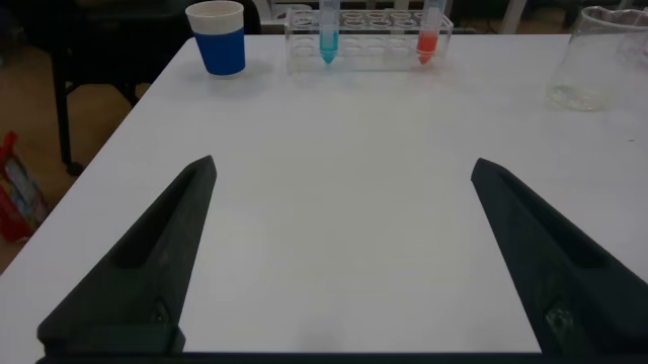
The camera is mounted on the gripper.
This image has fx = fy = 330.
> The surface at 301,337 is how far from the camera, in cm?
Approx. 21.8 cm
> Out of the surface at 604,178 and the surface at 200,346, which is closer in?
The surface at 200,346
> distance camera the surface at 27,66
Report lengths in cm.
Approx. 218.8 cm
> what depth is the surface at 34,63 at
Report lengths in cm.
Approx. 222.4 cm
